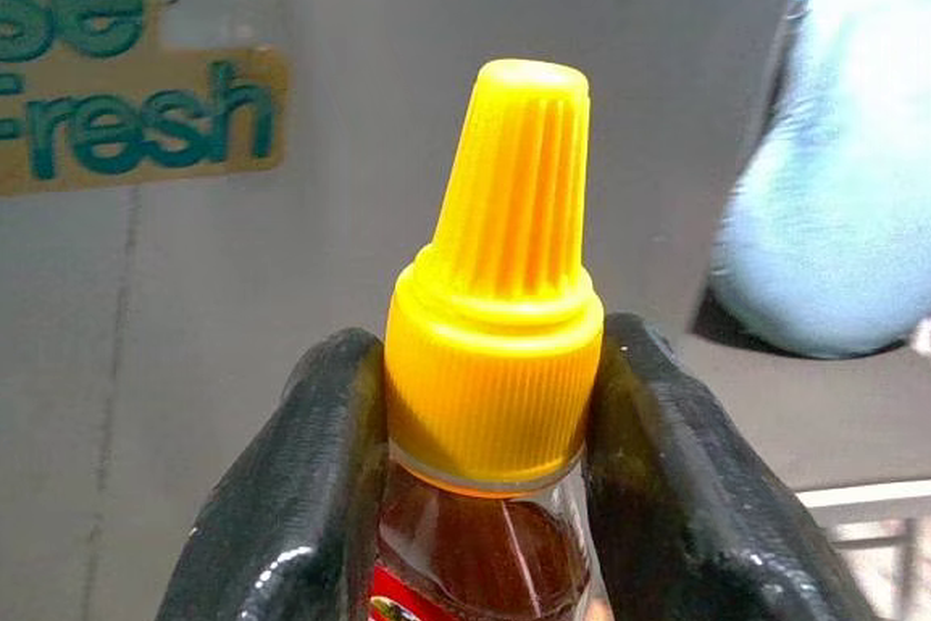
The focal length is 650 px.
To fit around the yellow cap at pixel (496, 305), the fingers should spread 21 millimeters.
